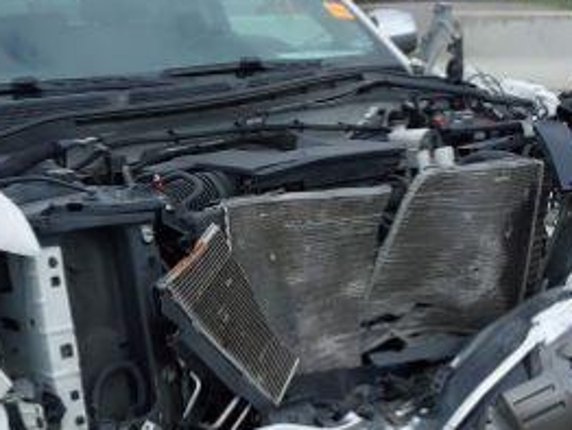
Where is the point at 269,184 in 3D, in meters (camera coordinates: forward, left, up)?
(2.83, 0.04, 0.07)

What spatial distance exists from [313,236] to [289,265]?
0.08 metres

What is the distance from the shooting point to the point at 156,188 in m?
2.80

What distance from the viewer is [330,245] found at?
9.17 ft

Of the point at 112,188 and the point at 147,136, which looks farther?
the point at 147,136

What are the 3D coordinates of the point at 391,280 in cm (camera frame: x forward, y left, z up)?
(298, -26, -16)

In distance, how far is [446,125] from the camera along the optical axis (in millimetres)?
3440

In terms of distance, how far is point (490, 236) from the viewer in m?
3.12

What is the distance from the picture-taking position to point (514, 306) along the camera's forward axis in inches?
128

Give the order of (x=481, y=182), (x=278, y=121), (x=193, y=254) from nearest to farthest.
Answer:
1. (x=193, y=254)
2. (x=481, y=182)
3. (x=278, y=121)

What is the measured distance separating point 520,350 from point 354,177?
1.91 ft

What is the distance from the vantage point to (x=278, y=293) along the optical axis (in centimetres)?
274

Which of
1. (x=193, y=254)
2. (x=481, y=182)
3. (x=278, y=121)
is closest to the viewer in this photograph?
(x=193, y=254)

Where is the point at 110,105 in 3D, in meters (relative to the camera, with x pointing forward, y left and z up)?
(3.45, 0.50, 0.31)

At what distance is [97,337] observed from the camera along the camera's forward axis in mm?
2553

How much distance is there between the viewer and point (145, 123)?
11.2 ft

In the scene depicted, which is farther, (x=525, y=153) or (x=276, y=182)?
(x=525, y=153)

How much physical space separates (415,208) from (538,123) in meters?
0.62

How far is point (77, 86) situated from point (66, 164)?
613mm

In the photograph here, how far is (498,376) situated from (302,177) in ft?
2.15

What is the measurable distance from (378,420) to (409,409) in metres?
0.12

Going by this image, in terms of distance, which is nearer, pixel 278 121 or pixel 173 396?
pixel 173 396

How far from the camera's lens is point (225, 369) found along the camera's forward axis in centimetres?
256
